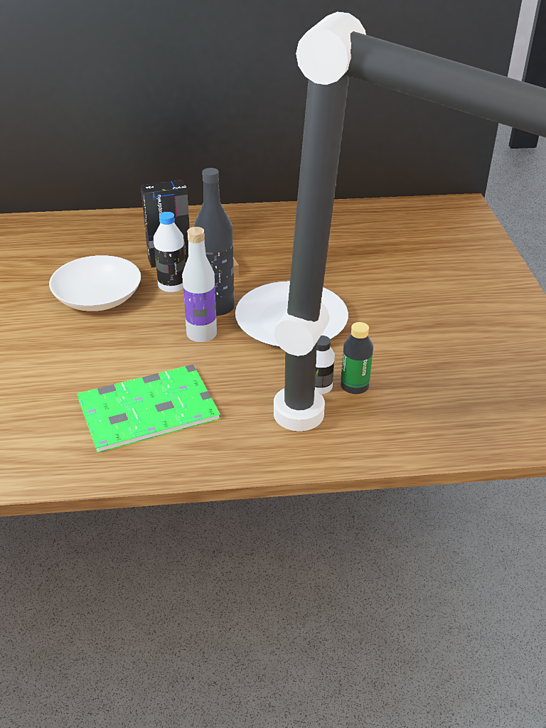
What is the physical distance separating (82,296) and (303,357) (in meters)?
0.606

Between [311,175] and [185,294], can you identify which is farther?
[185,294]

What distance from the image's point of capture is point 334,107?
105.4cm

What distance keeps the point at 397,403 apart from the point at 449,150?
832 mm

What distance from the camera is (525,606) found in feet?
6.570

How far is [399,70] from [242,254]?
0.903 metres

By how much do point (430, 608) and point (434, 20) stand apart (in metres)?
1.370

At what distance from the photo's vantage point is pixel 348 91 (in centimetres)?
188.7

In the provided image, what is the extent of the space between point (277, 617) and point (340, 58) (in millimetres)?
1391

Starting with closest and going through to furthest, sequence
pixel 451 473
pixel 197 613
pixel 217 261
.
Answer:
pixel 451 473
pixel 217 261
pixel 197 613

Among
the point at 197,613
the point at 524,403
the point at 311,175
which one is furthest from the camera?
the point at 197,613

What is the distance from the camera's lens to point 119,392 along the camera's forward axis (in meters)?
1.467

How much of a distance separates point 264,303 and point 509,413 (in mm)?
543

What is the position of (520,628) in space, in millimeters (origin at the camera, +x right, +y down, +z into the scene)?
(592, 633, 1957)

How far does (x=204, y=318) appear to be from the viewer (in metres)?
1.567

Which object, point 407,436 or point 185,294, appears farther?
point 185,294

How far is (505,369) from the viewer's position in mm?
1543

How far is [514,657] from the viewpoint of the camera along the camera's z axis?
6.219ft

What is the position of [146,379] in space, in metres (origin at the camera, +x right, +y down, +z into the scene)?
(-0.231, 0.029, 1.493)

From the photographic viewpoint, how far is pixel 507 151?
158.27 inches

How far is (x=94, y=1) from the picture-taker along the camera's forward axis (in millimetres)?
1708

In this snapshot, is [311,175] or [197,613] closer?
[311,175]

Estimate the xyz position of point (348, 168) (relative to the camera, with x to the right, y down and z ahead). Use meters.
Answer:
(0.185, -0.482, 2.009)
